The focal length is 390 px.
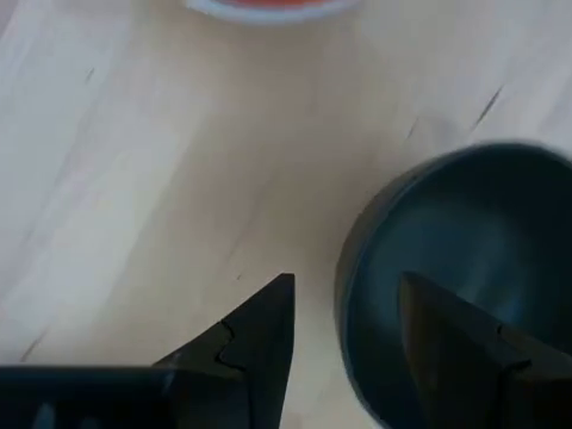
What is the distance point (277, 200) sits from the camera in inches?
8.73

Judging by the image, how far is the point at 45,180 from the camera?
198 millimetres

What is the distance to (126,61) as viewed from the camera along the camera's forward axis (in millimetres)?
195

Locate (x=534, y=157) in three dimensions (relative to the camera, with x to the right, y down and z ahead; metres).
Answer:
(0.117, -0.027, 0.175)

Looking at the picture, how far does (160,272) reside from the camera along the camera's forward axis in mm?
216

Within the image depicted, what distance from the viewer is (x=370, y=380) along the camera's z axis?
0.19 m

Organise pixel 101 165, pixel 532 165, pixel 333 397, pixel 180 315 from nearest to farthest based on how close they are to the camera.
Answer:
1. pixel 532 165
2. pixel 101 165
3. pixel 180 315
4. pixel 333 397

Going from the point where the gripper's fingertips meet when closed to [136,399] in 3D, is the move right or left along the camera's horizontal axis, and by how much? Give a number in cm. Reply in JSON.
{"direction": "left", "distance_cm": 3.0}

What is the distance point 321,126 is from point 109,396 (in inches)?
7.82

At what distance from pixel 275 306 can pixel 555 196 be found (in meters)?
0.18

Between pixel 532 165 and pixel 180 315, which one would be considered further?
pixel 180 315

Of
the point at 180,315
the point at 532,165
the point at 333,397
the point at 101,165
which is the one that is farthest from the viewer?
the point at 333,397

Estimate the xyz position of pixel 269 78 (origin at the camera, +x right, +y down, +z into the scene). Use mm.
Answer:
(-8, -74, 210)

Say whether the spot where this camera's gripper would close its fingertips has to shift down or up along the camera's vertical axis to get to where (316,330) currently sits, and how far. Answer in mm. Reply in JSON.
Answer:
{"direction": "down", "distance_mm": 53}

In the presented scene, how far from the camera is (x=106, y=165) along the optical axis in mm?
202

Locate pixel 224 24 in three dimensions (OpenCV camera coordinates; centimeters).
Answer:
(-3.1, -9.8, 20.1)

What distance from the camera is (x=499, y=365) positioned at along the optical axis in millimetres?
54

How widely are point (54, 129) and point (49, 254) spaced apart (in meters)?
0.06

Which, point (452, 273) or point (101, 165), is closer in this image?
point (101, 165)

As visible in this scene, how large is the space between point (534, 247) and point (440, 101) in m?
0.10

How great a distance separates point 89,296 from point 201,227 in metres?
0.07

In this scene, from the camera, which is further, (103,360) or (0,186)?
(103,360)

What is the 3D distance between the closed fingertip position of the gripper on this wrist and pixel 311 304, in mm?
133

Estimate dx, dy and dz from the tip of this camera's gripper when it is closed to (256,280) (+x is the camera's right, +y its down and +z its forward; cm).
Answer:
(-3.3, 1.9, 11.9)

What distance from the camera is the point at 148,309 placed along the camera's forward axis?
0.22m

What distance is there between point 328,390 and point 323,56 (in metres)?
0.21

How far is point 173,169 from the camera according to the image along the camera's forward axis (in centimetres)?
20.8
